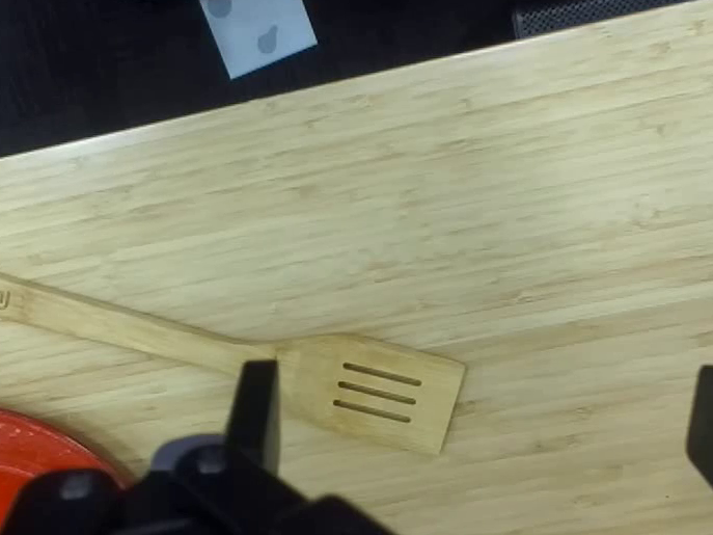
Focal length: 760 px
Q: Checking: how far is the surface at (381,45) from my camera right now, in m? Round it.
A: 1.21 metres
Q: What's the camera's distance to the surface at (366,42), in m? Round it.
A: 1.21 metres
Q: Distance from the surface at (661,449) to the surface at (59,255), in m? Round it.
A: 0.36 metres
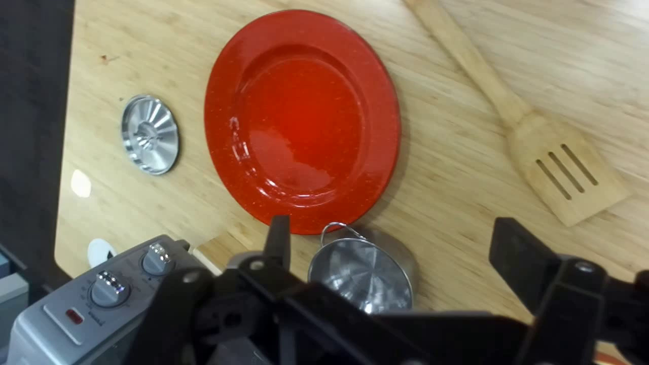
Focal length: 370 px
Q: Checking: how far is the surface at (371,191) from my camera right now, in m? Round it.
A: 0.39 metres
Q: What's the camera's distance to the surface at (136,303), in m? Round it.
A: 0.35 metres
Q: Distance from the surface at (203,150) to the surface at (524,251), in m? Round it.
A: 0.44 metres
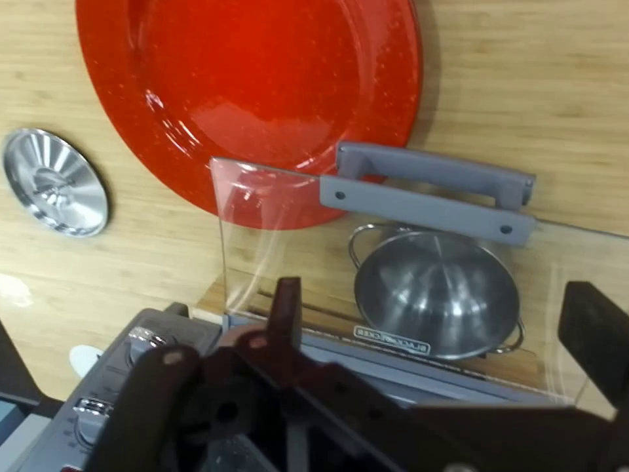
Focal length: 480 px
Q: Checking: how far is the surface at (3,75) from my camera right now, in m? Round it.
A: 0.43 metres
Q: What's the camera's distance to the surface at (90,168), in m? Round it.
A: 0.44 metres
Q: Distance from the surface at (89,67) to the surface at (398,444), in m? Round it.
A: 0.38 metres
